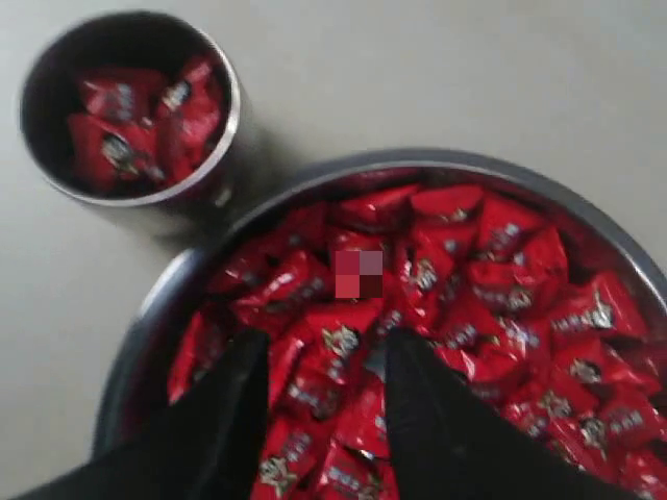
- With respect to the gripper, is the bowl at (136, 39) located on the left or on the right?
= left
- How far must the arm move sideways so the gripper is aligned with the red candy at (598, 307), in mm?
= right by 113
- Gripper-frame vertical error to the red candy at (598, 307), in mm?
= down by 35
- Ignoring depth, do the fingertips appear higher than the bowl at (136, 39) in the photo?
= no
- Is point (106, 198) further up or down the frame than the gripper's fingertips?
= up
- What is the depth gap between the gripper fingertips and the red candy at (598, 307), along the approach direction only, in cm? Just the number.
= 8.9
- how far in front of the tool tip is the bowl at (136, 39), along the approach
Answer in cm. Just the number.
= 8.5
